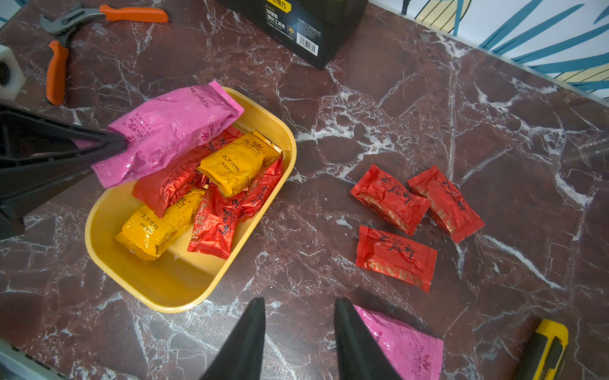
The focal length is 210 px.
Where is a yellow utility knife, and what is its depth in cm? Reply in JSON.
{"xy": [542, 360], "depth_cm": 27.5}
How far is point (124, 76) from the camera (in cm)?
35.5
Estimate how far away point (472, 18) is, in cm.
40.6
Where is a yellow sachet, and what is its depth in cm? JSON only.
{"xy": [149, 234], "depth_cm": 25.7}
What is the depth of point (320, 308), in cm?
29.1
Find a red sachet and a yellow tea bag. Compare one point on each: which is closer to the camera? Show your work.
Red sachet: pixel (453, 215), depth ~ 30.2 cm
Yellow tea bag: pixel (231, 167), depth ~ 26.7 cm
Comparison: 26.7 < 30.2
Answer: yellow tea bag
